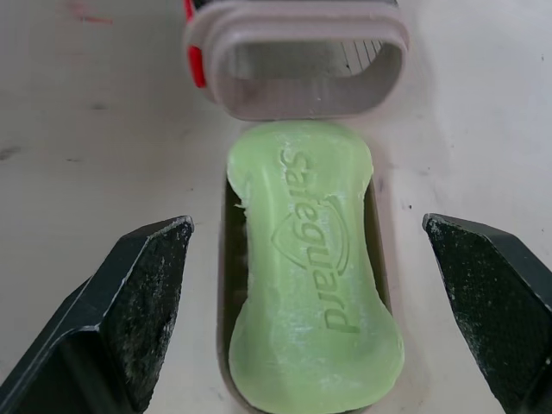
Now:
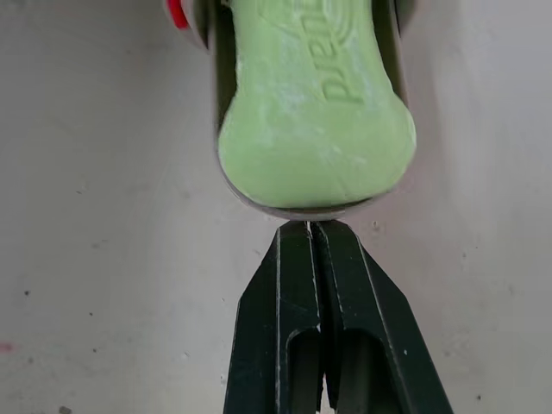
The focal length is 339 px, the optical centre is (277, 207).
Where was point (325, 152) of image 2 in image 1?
moved
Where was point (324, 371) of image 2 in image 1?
on the gripper
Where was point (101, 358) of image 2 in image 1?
out of view
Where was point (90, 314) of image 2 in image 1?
out of view
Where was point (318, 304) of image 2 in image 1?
on the gripper
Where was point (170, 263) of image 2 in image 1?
out of view
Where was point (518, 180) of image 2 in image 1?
out of view
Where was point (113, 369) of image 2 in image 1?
out of view
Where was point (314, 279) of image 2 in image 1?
on the gripper
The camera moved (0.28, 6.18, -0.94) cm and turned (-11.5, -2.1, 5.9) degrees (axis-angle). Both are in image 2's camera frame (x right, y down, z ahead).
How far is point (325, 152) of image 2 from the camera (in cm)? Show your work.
Same point in image 1: it moved, so can't triangulate
Estimated depth ≈ 7.8 cm
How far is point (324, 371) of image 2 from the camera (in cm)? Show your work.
Same point in image 1: it moves with the camera, so can't triangulate
Estimated depth ≈ 6.5 cm
